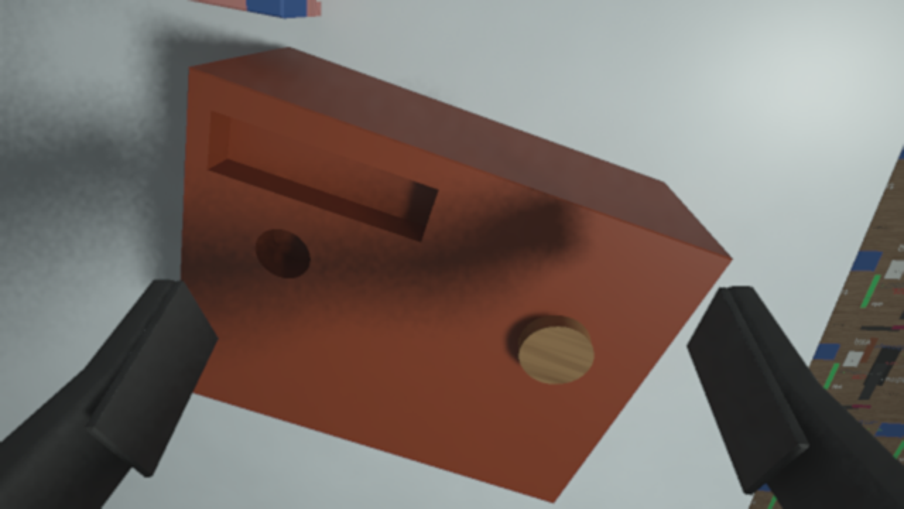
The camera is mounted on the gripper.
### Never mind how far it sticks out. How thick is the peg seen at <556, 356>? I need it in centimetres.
2.4 cm

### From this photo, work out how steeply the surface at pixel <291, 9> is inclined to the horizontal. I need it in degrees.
90 degrees

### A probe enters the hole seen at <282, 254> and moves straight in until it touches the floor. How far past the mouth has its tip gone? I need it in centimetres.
1.3 cm

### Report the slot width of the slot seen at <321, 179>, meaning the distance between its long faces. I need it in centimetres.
1.8 cm

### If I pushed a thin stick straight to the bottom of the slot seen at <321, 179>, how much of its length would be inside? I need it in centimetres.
1.2 cm

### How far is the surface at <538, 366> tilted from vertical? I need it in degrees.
90 degrees

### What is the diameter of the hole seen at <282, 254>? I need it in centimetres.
1.8 cm

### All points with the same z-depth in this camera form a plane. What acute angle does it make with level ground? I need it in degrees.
29 degrees

